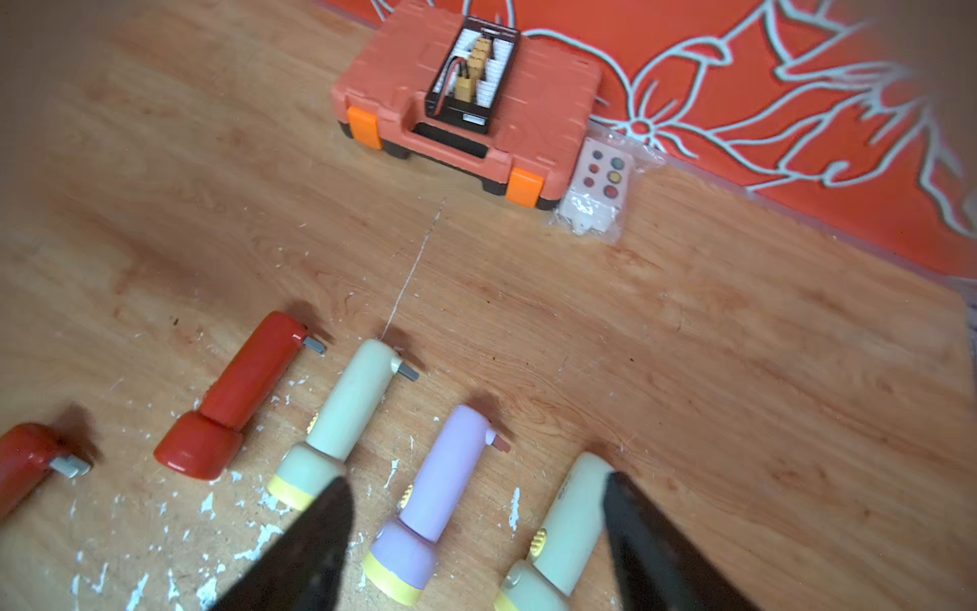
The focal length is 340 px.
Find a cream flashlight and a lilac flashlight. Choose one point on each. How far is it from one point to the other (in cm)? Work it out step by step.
Cream flashlight: pixel (571, 518), depth ≈ 24.9 cm
Lilac flashlight: pixel (439, 491), depth ≈ 24.9 cm
Difference across the image ≈ 9.8 cm
Depth difference = 24.9 − 24.9 = 0.0 cm
Total distance = √(difference across the image² + depth difference²) = √(9.8² + 0.0²) = 9.8 cm
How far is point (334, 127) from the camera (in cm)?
41.8
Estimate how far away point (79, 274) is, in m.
0.32
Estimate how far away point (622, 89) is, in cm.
43.8
